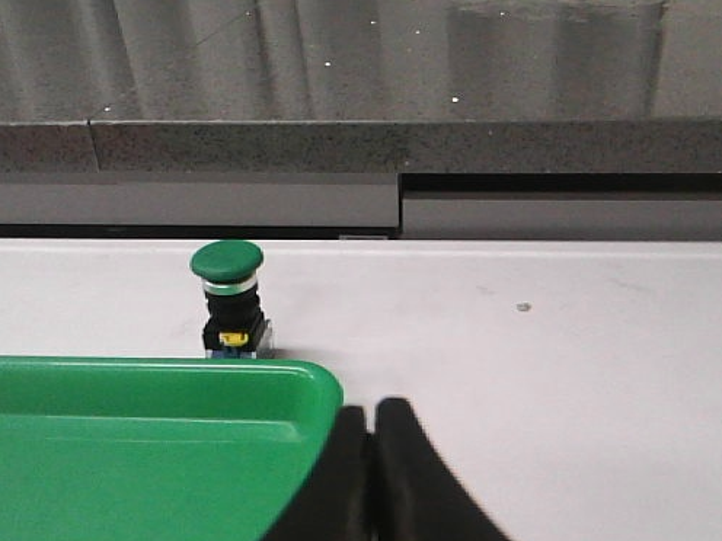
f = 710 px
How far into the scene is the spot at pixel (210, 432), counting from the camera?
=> Maybe 37.4 cm.
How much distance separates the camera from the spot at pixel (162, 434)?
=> I'd estimate 37.5 cm.
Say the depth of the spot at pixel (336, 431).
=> 10.1 cm or so.
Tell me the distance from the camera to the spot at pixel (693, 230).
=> I'd estimate 53.4 cm.
